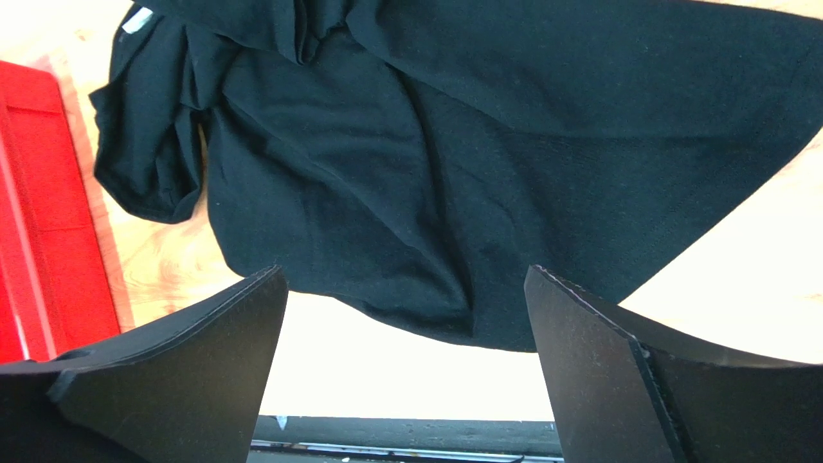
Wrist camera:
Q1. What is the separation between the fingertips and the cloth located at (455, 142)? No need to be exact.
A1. 18 cm.

